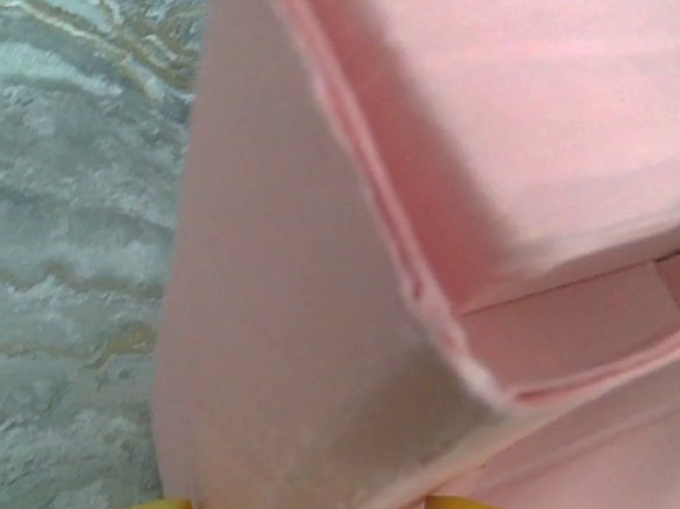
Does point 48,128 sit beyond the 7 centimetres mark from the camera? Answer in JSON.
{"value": true}
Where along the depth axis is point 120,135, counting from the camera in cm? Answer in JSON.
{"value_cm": 15.2}
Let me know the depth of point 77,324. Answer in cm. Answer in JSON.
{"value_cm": 12.7}
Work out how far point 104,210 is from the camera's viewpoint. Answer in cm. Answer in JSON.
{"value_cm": 14.1}
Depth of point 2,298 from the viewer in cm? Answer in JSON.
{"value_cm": 12.4}
